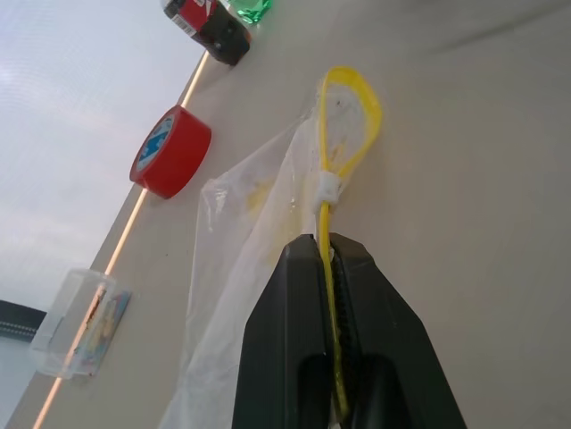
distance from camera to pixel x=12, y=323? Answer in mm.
About 620 millimeters
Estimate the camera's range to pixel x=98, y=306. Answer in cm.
About 34.2 centimeters
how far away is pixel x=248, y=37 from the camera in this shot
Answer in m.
About 0.473 meters
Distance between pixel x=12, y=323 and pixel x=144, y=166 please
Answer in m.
About 0.467 meters
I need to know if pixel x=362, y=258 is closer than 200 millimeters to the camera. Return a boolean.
True
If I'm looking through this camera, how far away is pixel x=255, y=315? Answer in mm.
About 68 millimeters
